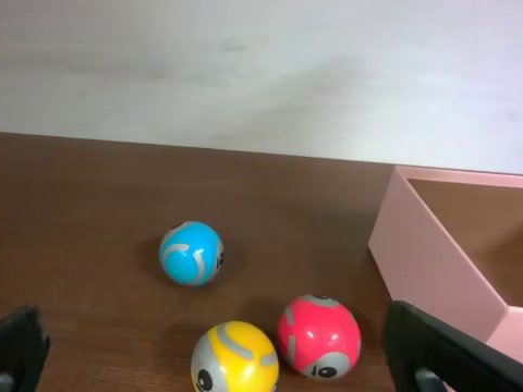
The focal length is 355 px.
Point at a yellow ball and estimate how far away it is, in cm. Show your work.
Pixel: (234, 359)
Edges: (192, 356), (277, 356)
Span in pixels = 277 − 192 = 85 px
True span ≈ 5.7 cm
Depth = focal length × true span / span in pixels = 355 × 5.7 / 85 = 23.8 cm
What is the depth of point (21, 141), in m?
0.637
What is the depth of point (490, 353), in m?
0.064
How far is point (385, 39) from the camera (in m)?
0.529
